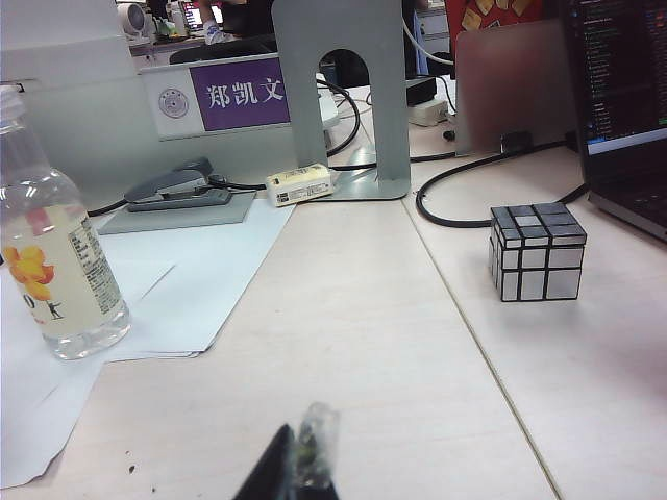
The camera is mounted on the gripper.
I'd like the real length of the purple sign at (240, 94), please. approximately 10.9 cm
